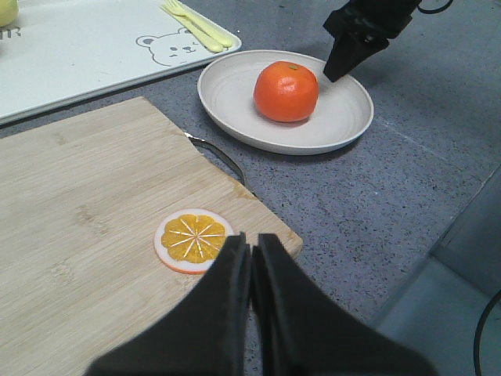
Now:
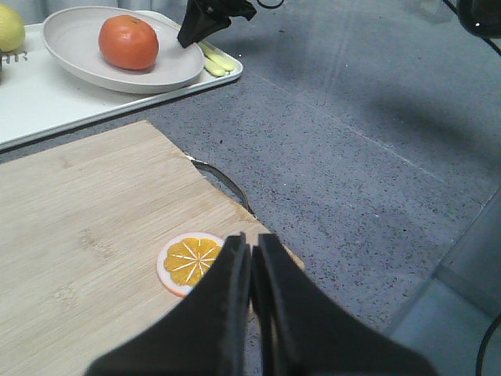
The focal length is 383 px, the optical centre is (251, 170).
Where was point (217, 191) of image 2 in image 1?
[215, 168]
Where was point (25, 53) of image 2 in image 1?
[18, 29]
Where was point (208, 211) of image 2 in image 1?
[206, 188]
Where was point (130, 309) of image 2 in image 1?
[128, 284]
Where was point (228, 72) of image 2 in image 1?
[227, 48]
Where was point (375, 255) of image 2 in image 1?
[374, 232]
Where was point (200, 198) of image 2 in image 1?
[197, 175]
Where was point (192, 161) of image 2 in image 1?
[189, 138]
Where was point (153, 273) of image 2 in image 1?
[151, 249]
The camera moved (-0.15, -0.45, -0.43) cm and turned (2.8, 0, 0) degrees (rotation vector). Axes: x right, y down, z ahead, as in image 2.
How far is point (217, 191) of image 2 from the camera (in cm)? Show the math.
Same point in image 1: (215, 168)
Lens distortion: small
Corrected for the turn = (215, 168) rotated by (-2.8, 0, 0) degrees = (215, 187)
Parallax in y = 187 - 191 = -4 px, too small to triangulate
Depth ≈ 34.8 cm
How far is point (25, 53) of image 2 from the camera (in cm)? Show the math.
Same point in image 1: (18, 29)
Lens distortion: small
Corrected for the turn = (18, 29) rotated by (-2.8, 0, 0) degrees = (22, 50)
Parallax in x = 22 - 25 = -3 px, too small to triangulate
Depth ≈ 53.2 cm
